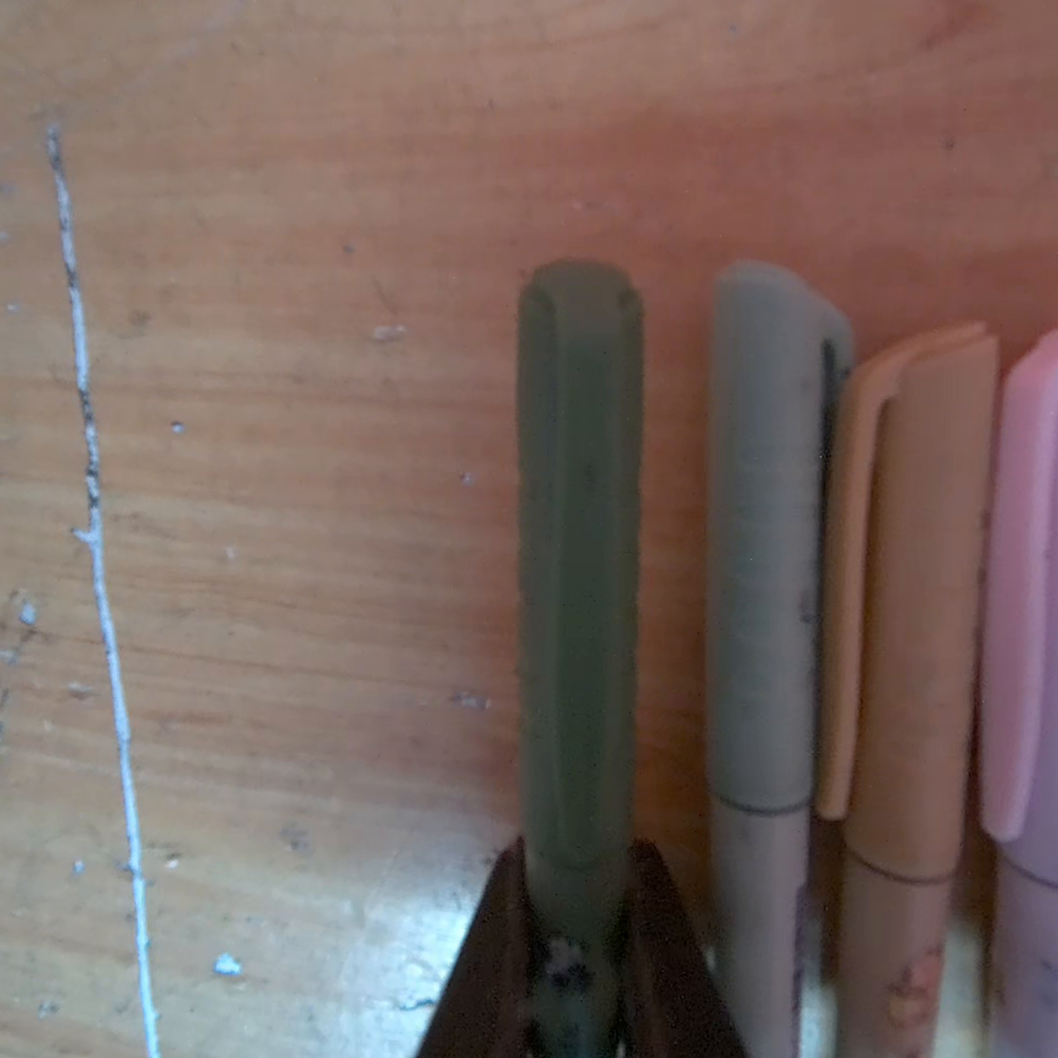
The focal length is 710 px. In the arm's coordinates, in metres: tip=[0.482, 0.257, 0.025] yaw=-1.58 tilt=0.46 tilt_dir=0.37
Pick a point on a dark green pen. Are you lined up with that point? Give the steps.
Dark green pen: pixel (577, 960)
Going straight down, the gripper lands at: (571, 881)
Offset right in the image ≈ 0.004 m
Offset up in the image ≈ 0.002 m
Image right, in the arm's axes = (cos(yaw), sin(yaw)) = (cos(-1.58), sin(-1.58)) = (-0.009, -1.000)
Image up, in the arm's axes = (-sin(yaw), cos(yaw)) = (1.000, -0.009)
Move = offset right * image right + offset up * image up = 0.004 * (-0.009, -1.000) + 0.002 * (1.000, -0.009) = (0.002, -0.004) m
Target = tip + move = (0.482, 0.257) + (0.002, -0.004) = (0.484, 0.253) m
Distance to move = sqrt(0.002^2 + (-0.004)^2) = 0.004 m
Lined up (within 0.02 m)? 0.004 < 0.02, so yes
